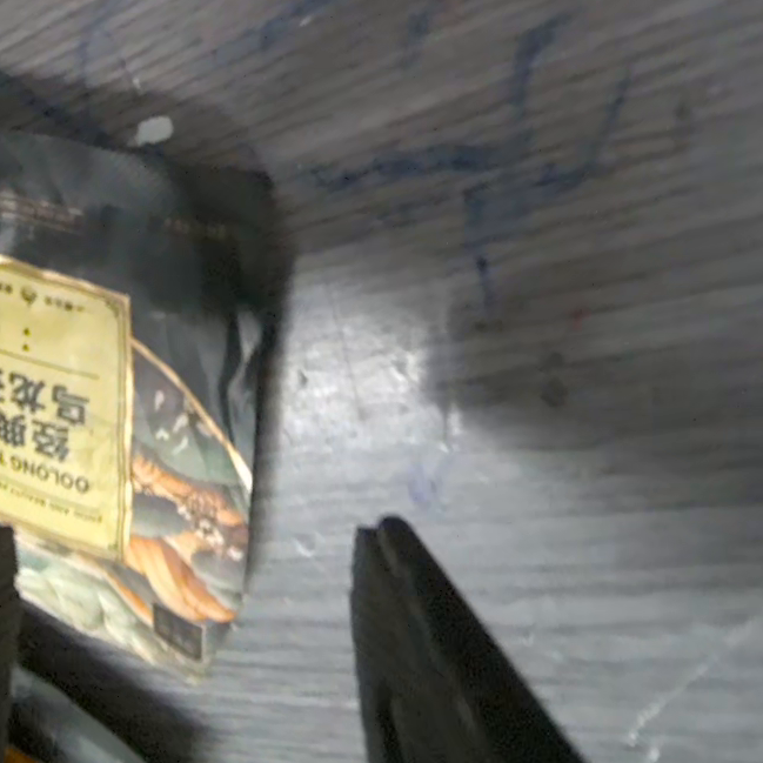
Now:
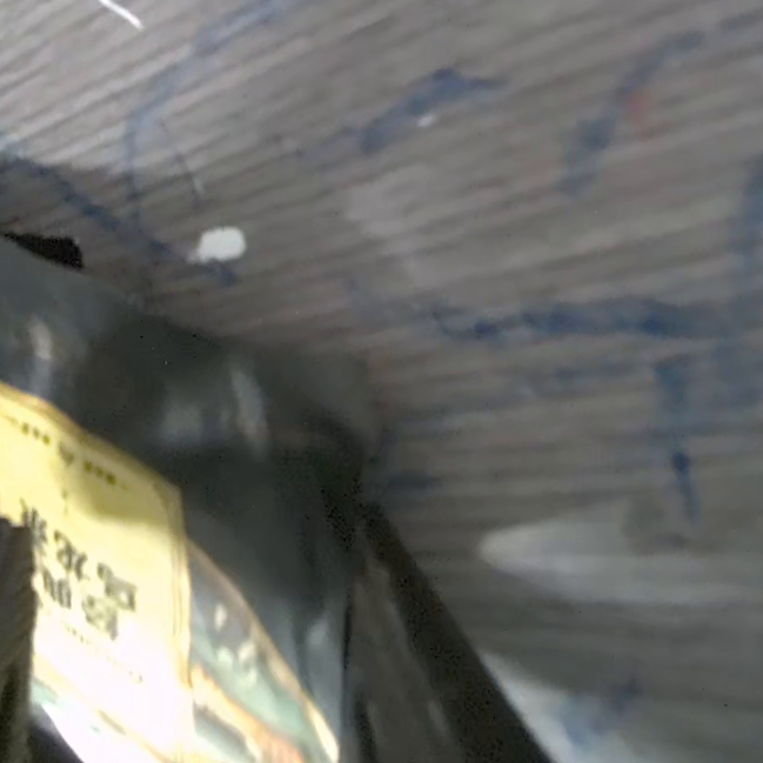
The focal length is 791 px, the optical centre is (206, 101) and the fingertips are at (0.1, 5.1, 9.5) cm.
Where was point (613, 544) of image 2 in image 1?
[439, 336]
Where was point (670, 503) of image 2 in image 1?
[476, 297]
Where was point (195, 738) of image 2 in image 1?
[133, 524]
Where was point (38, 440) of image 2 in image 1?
[1, 291]
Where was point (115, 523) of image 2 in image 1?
[71, 346]
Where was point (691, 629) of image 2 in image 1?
[493, 393]
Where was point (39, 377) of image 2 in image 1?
[3, 237]
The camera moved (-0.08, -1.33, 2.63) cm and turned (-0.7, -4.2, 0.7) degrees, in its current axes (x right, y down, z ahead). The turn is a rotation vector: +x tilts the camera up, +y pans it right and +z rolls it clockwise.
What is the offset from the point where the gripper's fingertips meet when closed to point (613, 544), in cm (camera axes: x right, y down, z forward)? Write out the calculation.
In image 1: (439, 336)
Lens distortion: small
Without the rotation = (439, 336) rotated by (0.7, 4.2, -0.7) degrees = (505, 328)
Shift in y = 328 − 544 = -216 px
Pixels from centre = 328 − 101 = 227 px
Depth = (focal length × move down − pixels from centre × move ahead) ÷ shift = (791 × (-1.33) − 227 × 2.63) ÷ (-216) = (-1052.03 − 597.01) ÷ (-216) = -1649.04 ÷ (-216) = 7.6 cm
Right of the camera ≈ 3.9 cm
Down from the camera ≈ 4.0 cm
Offset = (right, down, depth) − fingertips = (3.9, 4.0, 7.6) − (0.1, 5.1, 9.5) = (3.8, -1.1, -1.9) cm
If I closed now, would that point be between the fingertips? no
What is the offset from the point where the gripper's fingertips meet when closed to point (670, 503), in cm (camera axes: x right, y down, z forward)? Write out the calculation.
In image 1: (476, 297)
Lens distortion: small
Without the rotation = (476, 297) rotated by (0.7, 4.2, -0.7) degrees = (544, 288)
Shift in y = 288 − 503 = -215 px
Pixels from centre = 288 − 101 = 187 px
Depth = (focal length × move down − pixels from centre × move ahead) ÷ shift = (791 × (-1.33) − 187 × 2.63) ÷ (-215) = (-1052.03 − 491.81) ÷ (-215) = -1543.84 ÷ (-215) = 7.2 cm
Right of the camera ≈ 4.2 cm
Down from the camera ≈ 3.4 cm
Offset = (right, down, depth) − fingertips = (4.2, 3.4, 7.2) − (0.1, 5.1, 9.5) = (4.1, -1.7, -2.3) cm
If I closed now, would that point be between the fingertips? no
